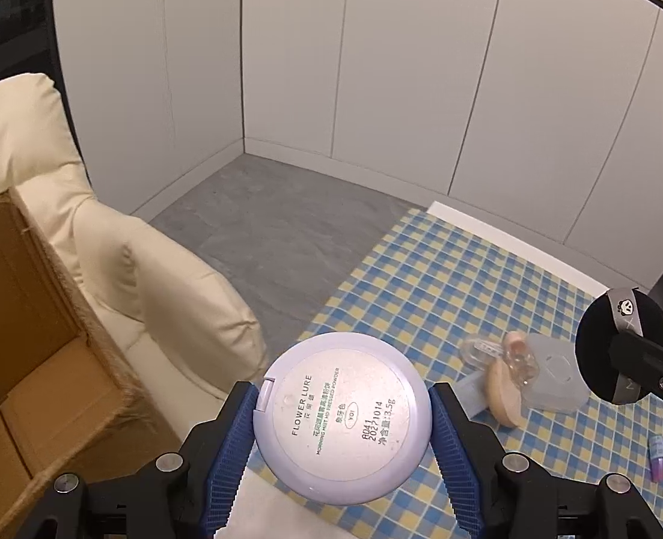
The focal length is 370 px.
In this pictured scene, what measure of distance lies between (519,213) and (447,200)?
0.879ft

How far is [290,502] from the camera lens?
24.8 centimetres

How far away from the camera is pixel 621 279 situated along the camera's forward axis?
3.571 ft

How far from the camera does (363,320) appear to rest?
38.4cm

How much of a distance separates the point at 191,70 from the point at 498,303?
47.48 inches

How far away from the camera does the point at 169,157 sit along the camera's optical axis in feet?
3.882

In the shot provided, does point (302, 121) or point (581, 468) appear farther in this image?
point (302, 121)

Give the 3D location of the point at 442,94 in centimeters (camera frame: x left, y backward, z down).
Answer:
(-35.0, -105.4, -56.7)

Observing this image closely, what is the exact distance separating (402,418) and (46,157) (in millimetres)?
535

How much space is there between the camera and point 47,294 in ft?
1.056

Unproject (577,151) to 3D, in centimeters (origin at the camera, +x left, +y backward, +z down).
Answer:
(-76.9, -93.4, -39.1)

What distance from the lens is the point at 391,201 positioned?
53.81 inches

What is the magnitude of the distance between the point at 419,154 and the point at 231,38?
0.836 meters

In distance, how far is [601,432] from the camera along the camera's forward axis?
29.2cm

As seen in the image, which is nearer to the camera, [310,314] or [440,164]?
[310,314]

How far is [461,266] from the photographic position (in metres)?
0.457

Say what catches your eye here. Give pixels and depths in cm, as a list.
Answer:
- cream cushioned chair [59,203]: 39.4 cm
- round powder compact [342,420]: 10.4 cm
